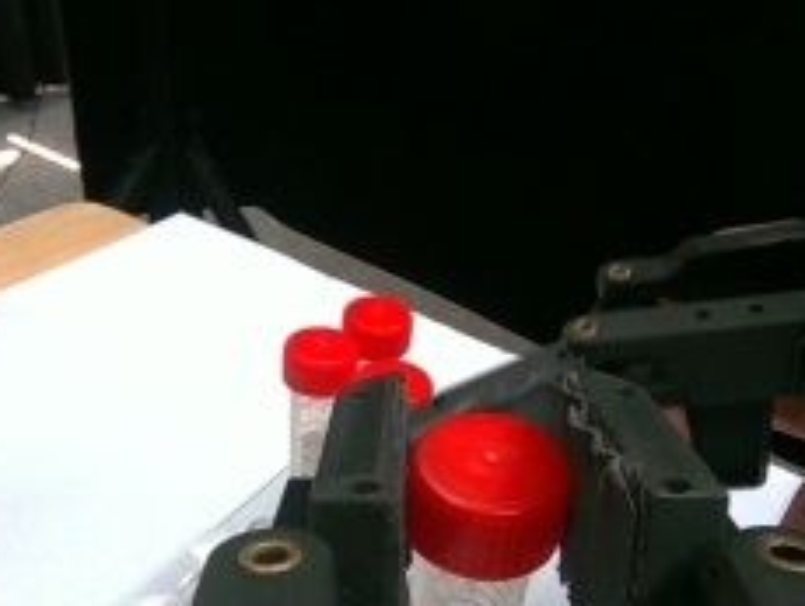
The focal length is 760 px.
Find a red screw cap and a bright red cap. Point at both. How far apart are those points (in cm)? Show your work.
Red screw cap: at (372, 317), depth ≈ 22.1 cm
Bright red cap: at (460, 506), depth ≈ 9.0 cm
Gap in the image plane ≈ 4.2 cm
Depth gap = 22.1 - 9.0 = 13.1 cm
Straight-line distance = sqrt(gap in the image plane^2 + depth gap^2) = sqrt(4.2^2 + 13.1^2) = 13.8 cm
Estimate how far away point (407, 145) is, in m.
1.17
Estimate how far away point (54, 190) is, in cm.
179.8
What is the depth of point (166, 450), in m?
0.34
